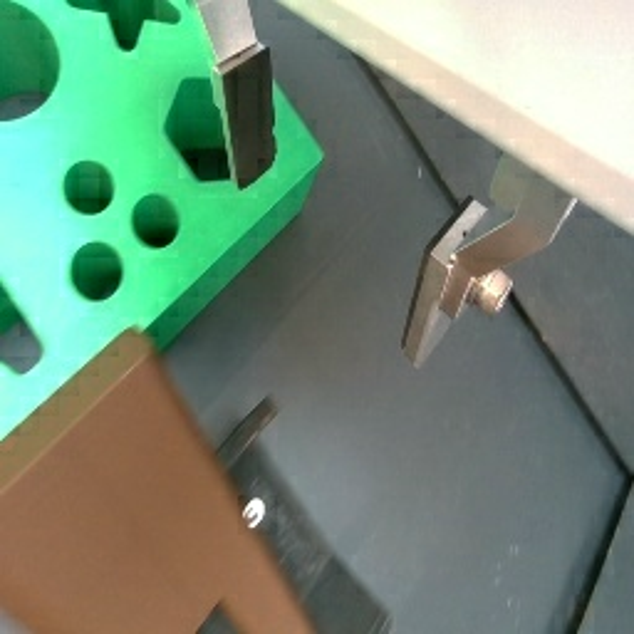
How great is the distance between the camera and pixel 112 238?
177 mm

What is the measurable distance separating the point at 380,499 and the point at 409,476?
2.4 cm

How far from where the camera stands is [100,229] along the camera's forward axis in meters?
0.176

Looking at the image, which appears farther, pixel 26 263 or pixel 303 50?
pixel 303 50

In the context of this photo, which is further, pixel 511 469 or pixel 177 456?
pixel 511 469

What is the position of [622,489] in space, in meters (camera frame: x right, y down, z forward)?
(0.247, 0.102, 0.303)

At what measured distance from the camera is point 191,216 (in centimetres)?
19.1

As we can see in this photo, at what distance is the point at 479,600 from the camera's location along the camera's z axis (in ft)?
0.809

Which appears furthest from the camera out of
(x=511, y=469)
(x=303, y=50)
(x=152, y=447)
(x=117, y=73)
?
(x=303, y=50)

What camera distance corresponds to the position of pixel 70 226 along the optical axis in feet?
0.566

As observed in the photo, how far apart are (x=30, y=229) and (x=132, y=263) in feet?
0.141

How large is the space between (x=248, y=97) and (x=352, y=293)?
0.141 metres

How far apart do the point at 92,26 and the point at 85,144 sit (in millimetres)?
53

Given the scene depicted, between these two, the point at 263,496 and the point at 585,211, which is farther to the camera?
the point at 585,211

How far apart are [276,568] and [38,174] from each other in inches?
6.60

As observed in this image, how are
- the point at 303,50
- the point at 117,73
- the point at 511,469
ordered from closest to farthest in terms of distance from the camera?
the point at 117,73 → the point at 511,469 → the point at 303,50

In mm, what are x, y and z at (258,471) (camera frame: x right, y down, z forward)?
(-28, 65, 215)

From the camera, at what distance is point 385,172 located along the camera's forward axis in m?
0.299

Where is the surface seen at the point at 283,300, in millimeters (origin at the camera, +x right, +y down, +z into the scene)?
(-17, -8, 250)

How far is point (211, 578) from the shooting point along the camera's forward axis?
0.136 m

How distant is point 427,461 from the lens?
257 mm

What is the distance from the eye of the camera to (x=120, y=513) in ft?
0.366

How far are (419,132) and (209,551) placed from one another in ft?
0.890
